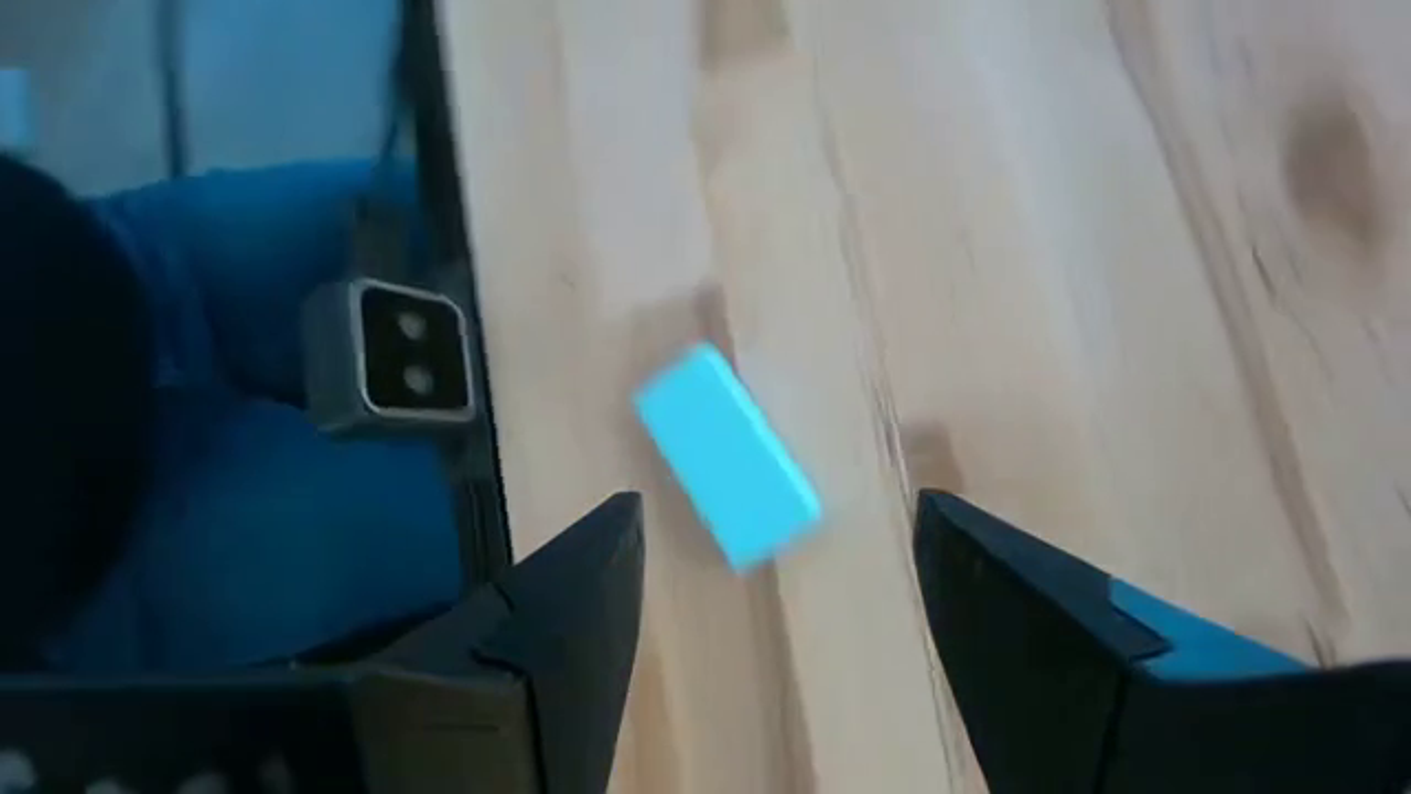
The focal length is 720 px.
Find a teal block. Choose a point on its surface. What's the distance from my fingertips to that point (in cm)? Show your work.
Where the fingertips would meet: at (790, 522), depth ≈ 10.9 cm
Teal block: at (728, 455), depth ≈ 20.4 cm
Forward = object depth − fingertip depth = 20.4 − 10.9 = 9.5 cm
Right of the fingertips ≈ -0.8 cm
Down from the fingertips ≈ -0.3 cm
Straight-line distance = √(forward² + right² + down²) = √(9.5² + (-0.8)² + (-0.3)²) = 9.5 cm
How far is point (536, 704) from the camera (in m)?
0.063
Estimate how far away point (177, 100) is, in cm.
157.1
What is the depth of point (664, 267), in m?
0.233
